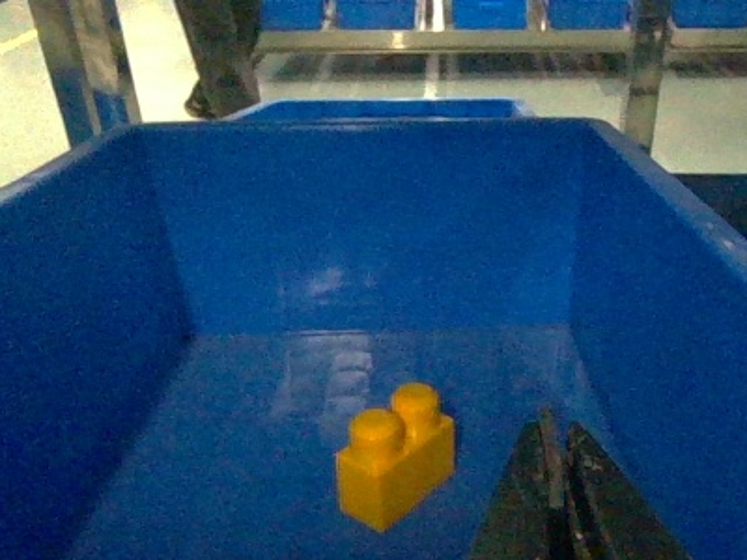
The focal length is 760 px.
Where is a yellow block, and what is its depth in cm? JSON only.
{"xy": [396, 462], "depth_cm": 38.6}
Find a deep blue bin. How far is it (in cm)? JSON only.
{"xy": [267, 312], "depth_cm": 58.8}
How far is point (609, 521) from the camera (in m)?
0.08
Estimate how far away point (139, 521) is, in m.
0.41
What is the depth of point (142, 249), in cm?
52.0
